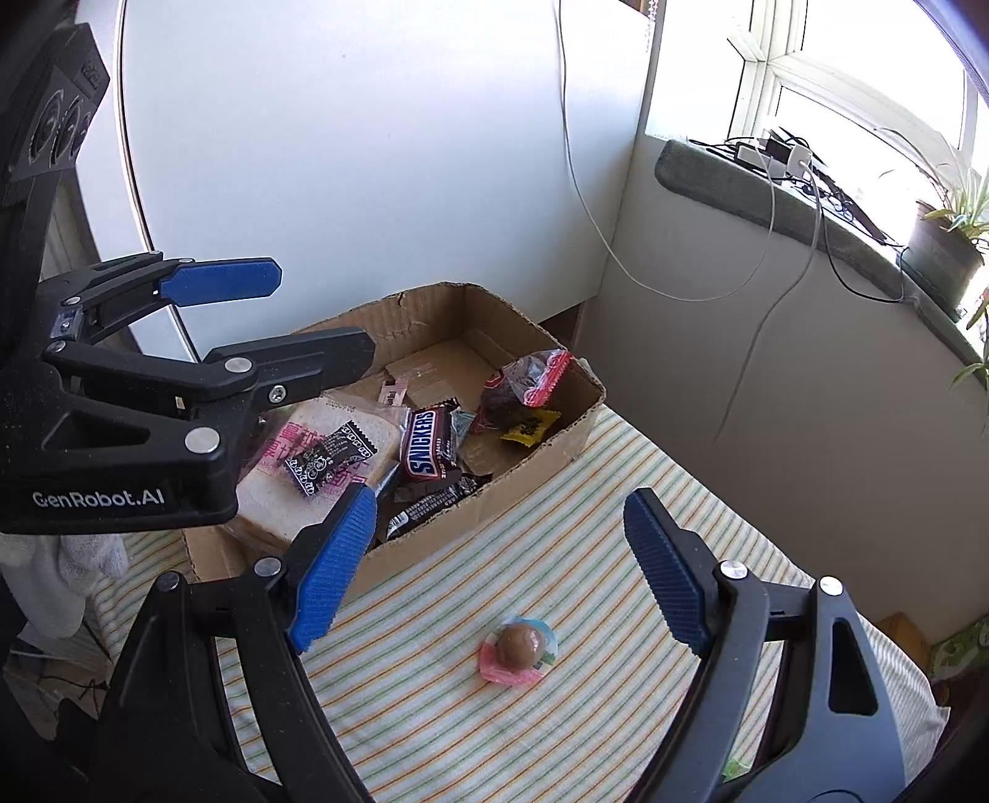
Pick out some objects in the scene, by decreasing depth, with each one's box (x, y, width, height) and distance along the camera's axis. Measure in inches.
- cardboard box: [186, 283, 419, 314]; 13.3 in
- yellow snack packet: [501, 408, 60, 40]; 10.2 in
- red plastic snack bag: [471, 349, 101, 83]; 9.2 in
- black candy wrapper: [401, 400, 61, 98]; 8.1 in
- black candy wrapper: [284, 420, 93, 77]; 7.9 in
- black candy wrapper: [386, 473, 106, 67]; 7.5 in
- packaged white bread: [227, 397, 180, 155]; 7.0 in
- round wrapped candy: [479, 616, 79, 70]; 6.4 in

